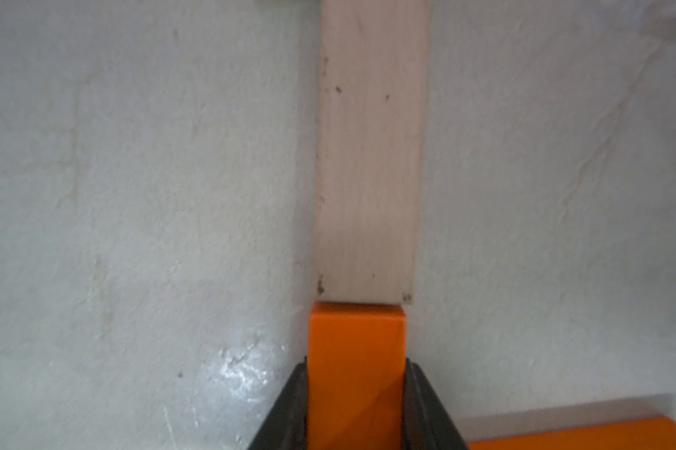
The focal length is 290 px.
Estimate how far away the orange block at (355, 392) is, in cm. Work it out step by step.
Actual size: about 2.7 cm
Edge pixels: (308, 391), (402, 393)
Size in pixels = sqrt((402 - 308)^2 + (393 - 391)^2) = 94 px
Depth = focal length * actual size / size in pixels = 290 * 2.7 / 94 = 8.3 cm
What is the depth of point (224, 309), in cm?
9.7
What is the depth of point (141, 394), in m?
0.10
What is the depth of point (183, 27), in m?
0.09
